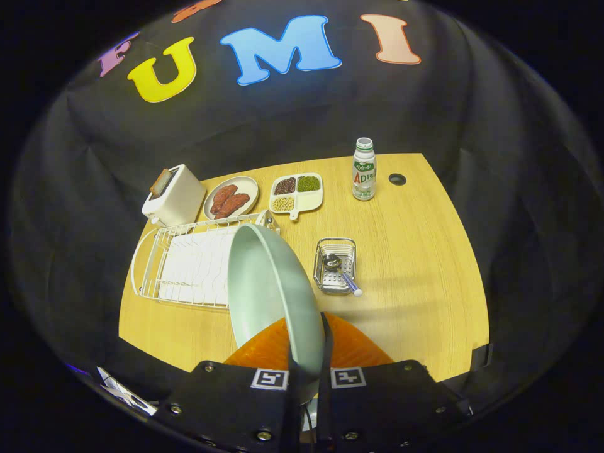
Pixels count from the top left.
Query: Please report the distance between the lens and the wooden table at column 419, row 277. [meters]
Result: approx. 0.382 meters
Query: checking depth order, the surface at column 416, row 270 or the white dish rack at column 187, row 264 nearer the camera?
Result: the surface at column 416, row 270
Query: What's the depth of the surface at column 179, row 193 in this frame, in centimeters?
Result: approx. 56.3 centimeters
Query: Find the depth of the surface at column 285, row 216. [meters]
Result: approx. 0.572 meters
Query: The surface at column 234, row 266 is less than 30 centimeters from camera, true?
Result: yes
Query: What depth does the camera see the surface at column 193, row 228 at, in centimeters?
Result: approx. 60.8 centimeters
